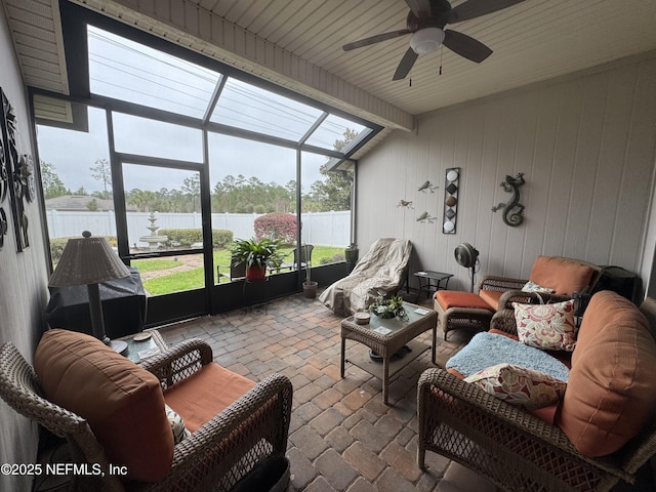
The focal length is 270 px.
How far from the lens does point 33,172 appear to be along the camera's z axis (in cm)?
230

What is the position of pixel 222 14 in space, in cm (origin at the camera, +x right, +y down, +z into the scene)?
(-87, -191, 220)

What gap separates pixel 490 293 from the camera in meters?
3.14

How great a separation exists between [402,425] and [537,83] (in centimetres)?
404

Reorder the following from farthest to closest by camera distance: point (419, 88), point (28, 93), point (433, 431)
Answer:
point (419, 88) > point (28, 93) > point (433, 431)

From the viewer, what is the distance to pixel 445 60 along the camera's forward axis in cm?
276

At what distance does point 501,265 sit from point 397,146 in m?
2.57

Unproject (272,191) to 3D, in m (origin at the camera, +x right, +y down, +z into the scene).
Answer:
(-0.89, -0.87, 4.24)

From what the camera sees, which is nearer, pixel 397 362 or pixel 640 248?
pixel 397 362

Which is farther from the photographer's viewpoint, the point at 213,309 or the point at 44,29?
the point at 213,309

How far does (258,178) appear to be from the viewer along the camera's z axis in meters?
4.07

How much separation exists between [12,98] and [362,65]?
290cm

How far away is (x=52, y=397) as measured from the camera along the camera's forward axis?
858 millimetres

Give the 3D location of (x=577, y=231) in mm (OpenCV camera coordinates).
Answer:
(2913, -173, 3107)

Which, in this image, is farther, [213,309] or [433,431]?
[213,309]

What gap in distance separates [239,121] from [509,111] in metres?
3.57

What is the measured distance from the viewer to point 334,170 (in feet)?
16.9

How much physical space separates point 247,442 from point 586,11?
146 inches

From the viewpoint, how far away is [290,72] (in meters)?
2.75

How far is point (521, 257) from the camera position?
353cm

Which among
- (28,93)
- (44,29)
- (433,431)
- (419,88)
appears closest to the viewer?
(433,431)

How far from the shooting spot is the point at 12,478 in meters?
1.01

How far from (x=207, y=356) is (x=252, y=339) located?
133 cm
